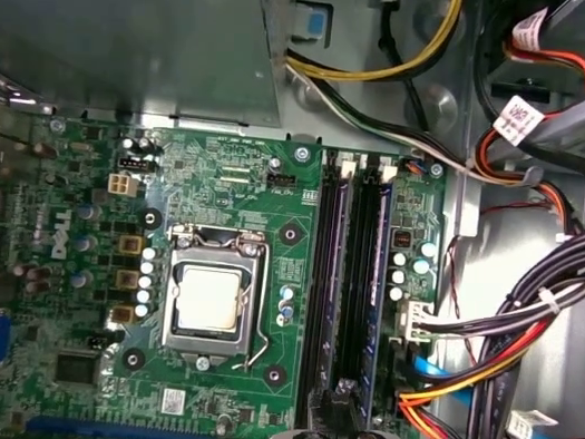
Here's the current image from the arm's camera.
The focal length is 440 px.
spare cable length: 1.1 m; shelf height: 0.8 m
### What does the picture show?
It shows the inside of a desktop computer, with a green Dell motherboard, a processor in its socket, memory modules and bundles of coloured cables.

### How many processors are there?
There is one processor.

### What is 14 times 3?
14 times 3 is 42.

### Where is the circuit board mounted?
It is mounted inside a metal computer case.

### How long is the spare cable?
The spare cable is 1.1 m long.

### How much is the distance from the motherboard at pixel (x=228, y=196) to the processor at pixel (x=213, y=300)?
5.5cm.

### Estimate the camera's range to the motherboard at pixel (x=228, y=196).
23.8cm.

